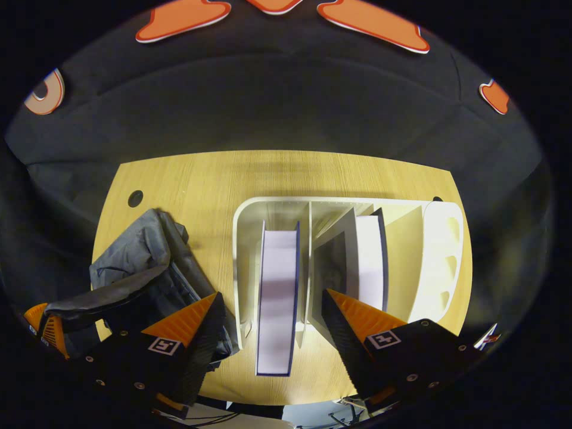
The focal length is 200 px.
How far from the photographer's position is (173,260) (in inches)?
12.41

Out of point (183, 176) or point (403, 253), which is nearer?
point (403, 253)

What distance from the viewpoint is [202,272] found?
13.92 inches

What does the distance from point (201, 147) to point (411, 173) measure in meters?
0.590

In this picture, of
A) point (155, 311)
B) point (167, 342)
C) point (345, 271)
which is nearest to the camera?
point (167, 342)

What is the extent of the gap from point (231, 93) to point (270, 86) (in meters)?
0.064

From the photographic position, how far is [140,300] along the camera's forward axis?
0.281 m

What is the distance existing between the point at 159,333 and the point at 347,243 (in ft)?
0.558

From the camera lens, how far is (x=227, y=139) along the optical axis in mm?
399

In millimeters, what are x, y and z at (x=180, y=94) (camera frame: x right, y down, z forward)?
(-168, -232, 225)

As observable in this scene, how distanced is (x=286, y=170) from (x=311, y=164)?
0.065m

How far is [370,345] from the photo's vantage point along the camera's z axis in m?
0.064

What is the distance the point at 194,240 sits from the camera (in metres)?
0.380

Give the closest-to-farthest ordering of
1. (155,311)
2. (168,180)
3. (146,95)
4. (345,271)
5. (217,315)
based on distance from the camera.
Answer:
(217,315) → (345,271) → (146,95) → (155,311) → (168,180)

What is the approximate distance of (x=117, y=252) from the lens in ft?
0.979

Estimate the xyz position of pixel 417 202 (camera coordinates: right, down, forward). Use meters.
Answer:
(0.185, -0.020, 0.222)

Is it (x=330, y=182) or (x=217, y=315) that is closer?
(x=217, y=315)

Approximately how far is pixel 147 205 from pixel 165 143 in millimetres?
190

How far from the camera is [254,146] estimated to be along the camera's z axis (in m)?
0.440

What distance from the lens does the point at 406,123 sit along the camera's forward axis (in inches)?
11.73

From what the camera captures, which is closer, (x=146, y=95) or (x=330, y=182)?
(x=146, y=95)

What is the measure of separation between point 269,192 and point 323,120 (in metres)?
0.213

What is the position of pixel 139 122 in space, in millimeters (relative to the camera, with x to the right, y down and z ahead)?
(-293, -222, 264)
